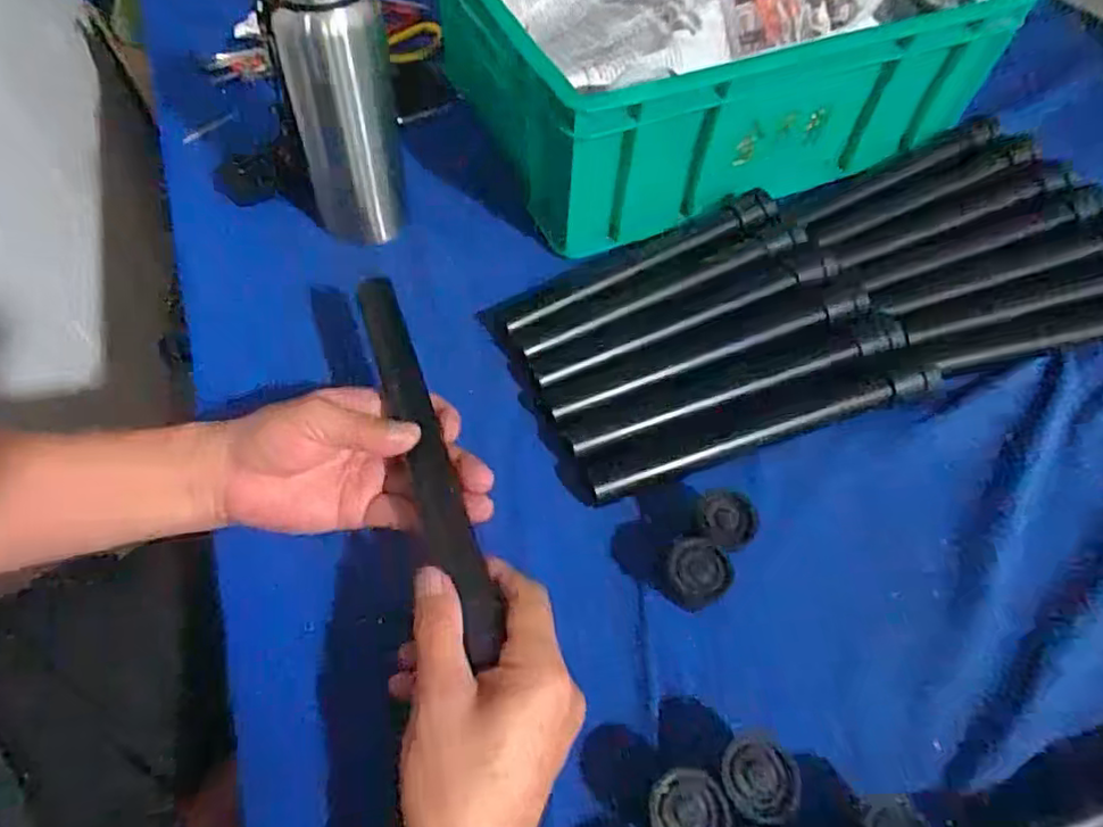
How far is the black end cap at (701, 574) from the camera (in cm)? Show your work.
Opposite edges: (696, 536), (696, 611)
Physical size ≈ 4.2 cm
Size in pixels = 611 - 536 = 75 px
Focal length ≈ 680 px
Depth = focal length × physical size / size in pixels = 680 × 4.2 / 75 = 38.1 cm
